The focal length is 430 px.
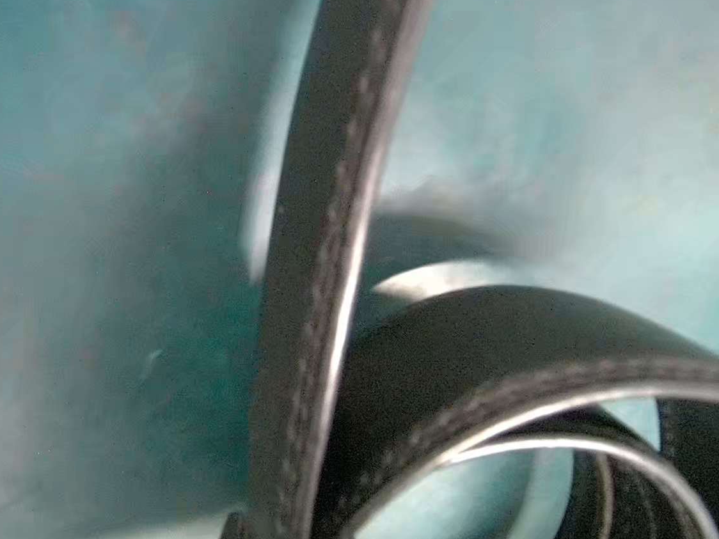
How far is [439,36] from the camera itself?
0.091 metres

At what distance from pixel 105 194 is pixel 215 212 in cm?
2.0

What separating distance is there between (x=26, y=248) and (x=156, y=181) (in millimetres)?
26

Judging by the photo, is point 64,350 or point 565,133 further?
point 565,133

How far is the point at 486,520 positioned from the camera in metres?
0.127

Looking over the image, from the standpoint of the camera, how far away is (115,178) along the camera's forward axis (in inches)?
2.82

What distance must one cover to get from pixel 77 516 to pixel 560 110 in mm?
134

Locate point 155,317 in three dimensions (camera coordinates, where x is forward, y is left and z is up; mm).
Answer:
(80, 41, -9)

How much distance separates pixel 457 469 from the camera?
11.8 centimetres

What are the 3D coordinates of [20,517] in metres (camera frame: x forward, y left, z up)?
(0.076, 0.073, -0.051)

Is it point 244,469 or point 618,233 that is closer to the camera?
point 244,469

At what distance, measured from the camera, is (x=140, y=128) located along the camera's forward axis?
72 mm

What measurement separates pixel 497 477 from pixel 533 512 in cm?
1.9

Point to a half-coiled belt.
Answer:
(322,275)

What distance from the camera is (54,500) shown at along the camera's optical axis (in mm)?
79

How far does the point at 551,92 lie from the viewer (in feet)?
0.339

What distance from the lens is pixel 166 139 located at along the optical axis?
7.4cm
